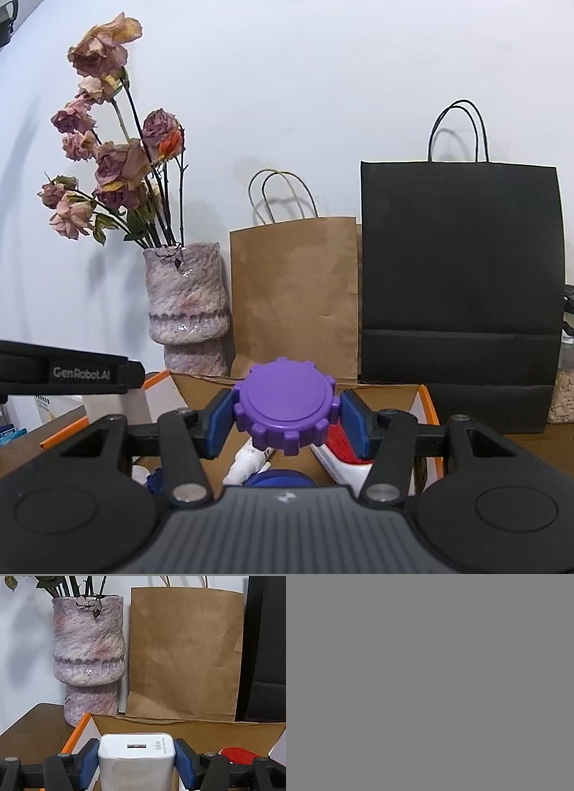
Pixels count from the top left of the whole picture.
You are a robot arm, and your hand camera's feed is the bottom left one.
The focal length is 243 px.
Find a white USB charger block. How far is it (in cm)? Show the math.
Location: (137, 770)
Opposite edges: (99, 772), (173, 771)
Size in pixels = √((173 - 99)² + (772 - 771)²) = 74 px
True size ≈ 4.0 cm
Depth = focal length × true size / size in pixels = 243 × 4.0 / 74 = 13.1 cm
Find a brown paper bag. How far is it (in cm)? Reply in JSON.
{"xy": [184, 653], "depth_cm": 40.8}
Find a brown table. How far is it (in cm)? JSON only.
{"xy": [9, 744], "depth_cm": 37.7}
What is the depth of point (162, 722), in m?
0.36
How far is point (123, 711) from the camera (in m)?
0.51
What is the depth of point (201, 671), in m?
0.40
